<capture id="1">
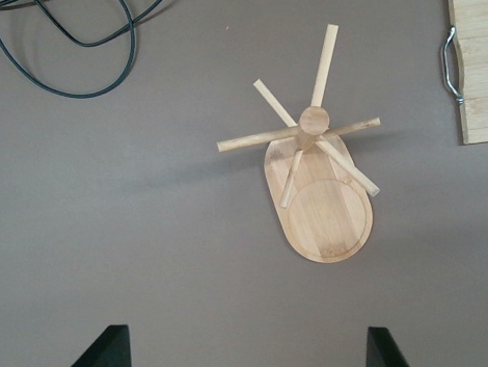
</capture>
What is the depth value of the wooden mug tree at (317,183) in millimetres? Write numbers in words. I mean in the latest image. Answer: six hundred six millimetres
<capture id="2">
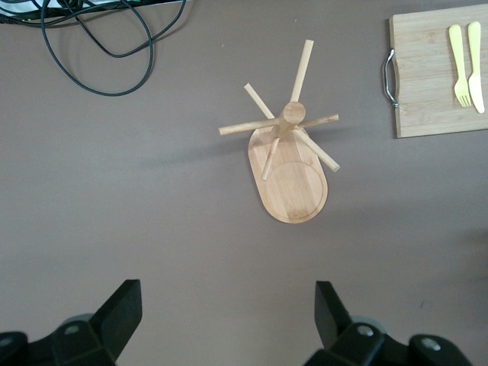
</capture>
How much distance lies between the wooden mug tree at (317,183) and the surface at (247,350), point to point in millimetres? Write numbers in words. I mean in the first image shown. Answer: two hundred eighty-six millimetres
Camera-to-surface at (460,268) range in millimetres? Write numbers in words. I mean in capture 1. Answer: five hundred ninety-six millimetres
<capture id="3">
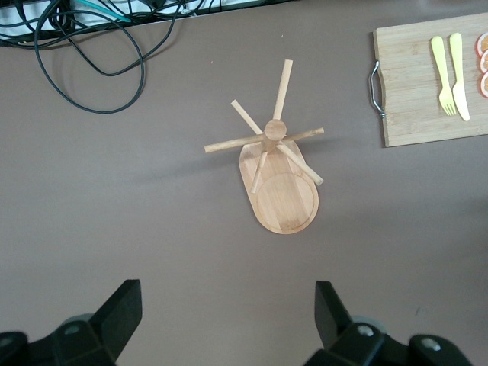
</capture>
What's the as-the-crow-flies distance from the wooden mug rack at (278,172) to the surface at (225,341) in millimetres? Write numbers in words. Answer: three hundred eighty-six millimetres
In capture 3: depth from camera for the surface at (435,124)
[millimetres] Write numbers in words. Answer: five hundred ninety-four millimetres
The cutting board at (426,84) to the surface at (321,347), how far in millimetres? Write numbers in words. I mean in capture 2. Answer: five hundred ninety-one millimetres
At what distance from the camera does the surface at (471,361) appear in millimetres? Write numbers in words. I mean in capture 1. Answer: five hundred ninety-seven millimetres
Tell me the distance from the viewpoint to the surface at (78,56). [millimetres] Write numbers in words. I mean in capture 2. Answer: six hundred four millimetres
